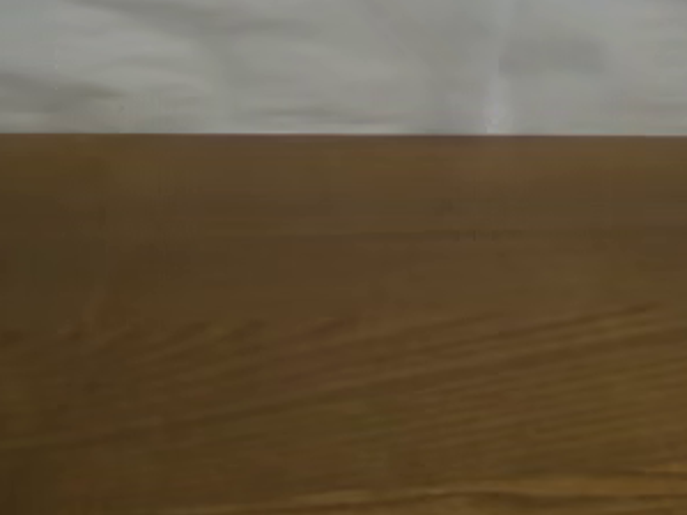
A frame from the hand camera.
Query: is the spot at column 359, row 447 closer than 44 cm to the camera
[a] Yes
[b] No
Result: a
Query: is the spot at column 237, row 306 closer than 22 cm to the camera
[a] Yes
[b] No
Result: b
Query: is the spot at column 286, row 111 closer than 100 cm to the camera
[a] No
[b] Yes
Result: b
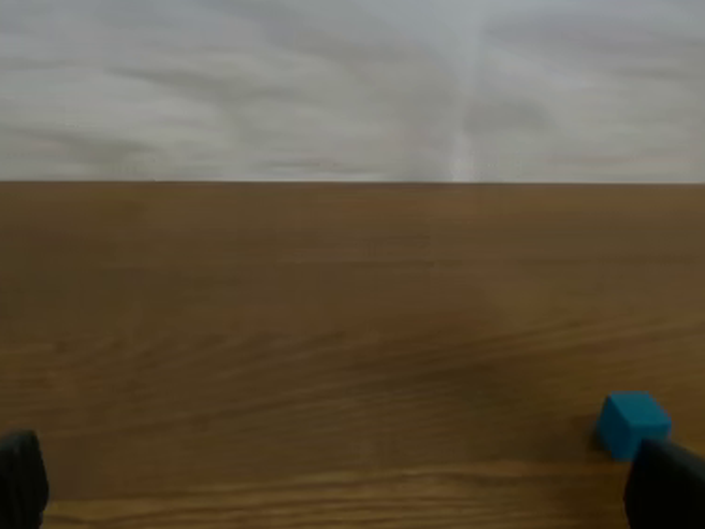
Query: is the spot at column 406, row 333 closer than 84 cm to the camera
[a] No
[b] Yes
Result: b
Query: is the spot at column 184, row 350 closer than 90 cm to the camera
[a] No
[b] Yes
Result: b
Query: is the spot at column 446, row 415 closer than 20 cm to the camera
[a] No
[b] Yes
Result: a
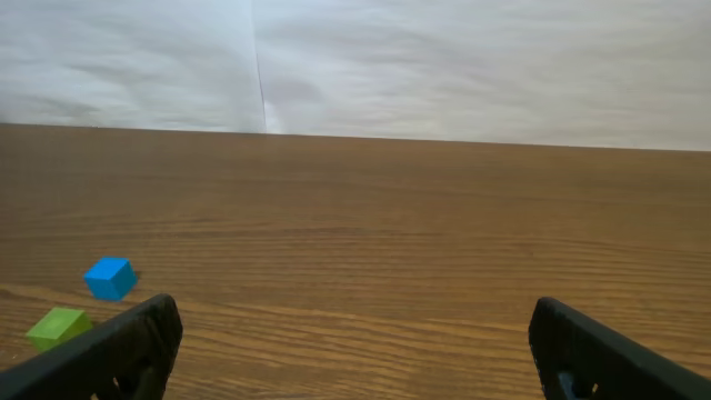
Query: is the spot at column 658, row 169 closer than 29 cm to the camera
[a] No
[b] Yes
Result: a
Query: is the spot at column 34, row 237 closer than 80 cm to the camera
[a] Yes
[b] No
Result: a
Query: is the spot at column 652, row 217 closer than 59 cm to the camera
[a] No
[b] Yes
Result: b
